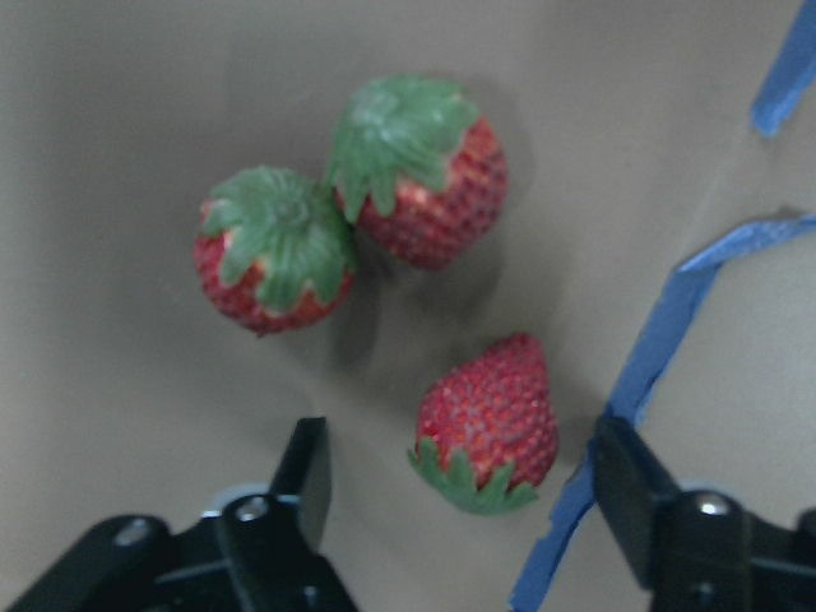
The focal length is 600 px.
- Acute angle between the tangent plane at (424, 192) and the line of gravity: 87 degrees
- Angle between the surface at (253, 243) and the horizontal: 31 degrees
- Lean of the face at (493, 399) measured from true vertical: 40 degrees
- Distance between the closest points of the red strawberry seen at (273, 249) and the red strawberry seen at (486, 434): 2.9 cm
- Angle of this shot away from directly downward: 24 degrees
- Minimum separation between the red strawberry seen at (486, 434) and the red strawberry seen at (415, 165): 2.6 cm
